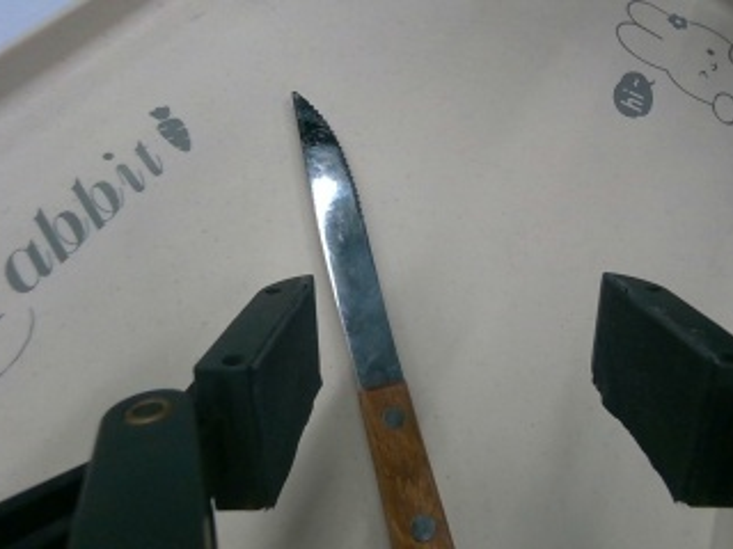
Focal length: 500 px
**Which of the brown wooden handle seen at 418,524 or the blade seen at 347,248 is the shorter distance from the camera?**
brown wooden handle

